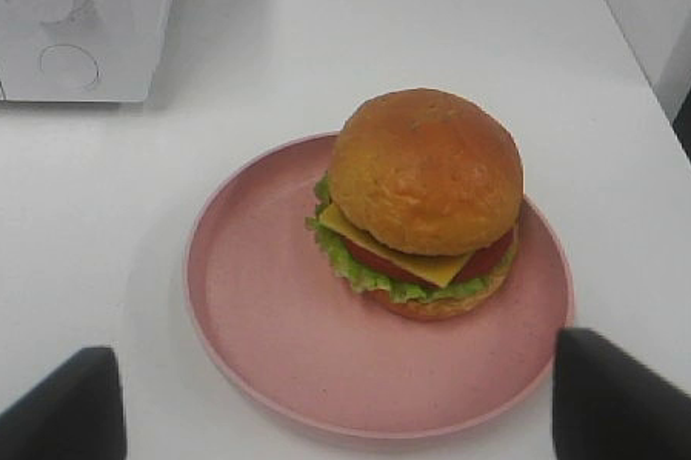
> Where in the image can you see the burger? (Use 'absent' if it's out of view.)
(422,194)
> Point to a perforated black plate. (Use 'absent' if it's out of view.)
absent
